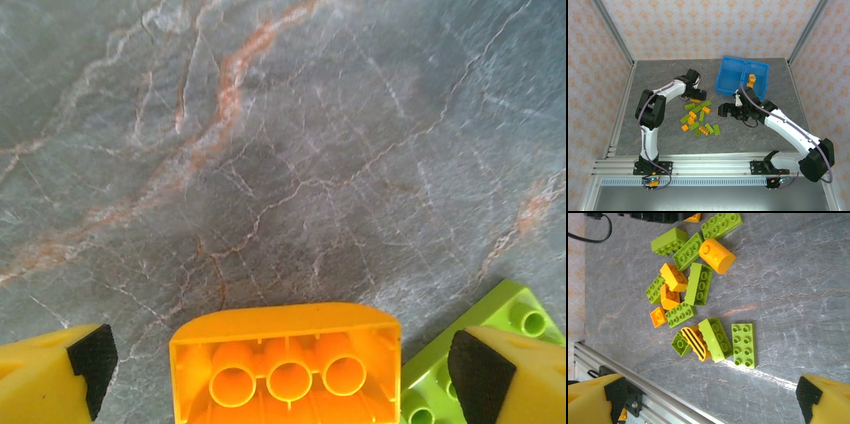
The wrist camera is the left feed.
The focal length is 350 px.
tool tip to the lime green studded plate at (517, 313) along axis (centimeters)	2
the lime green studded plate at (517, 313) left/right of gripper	right
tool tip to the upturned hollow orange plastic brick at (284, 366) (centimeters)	1
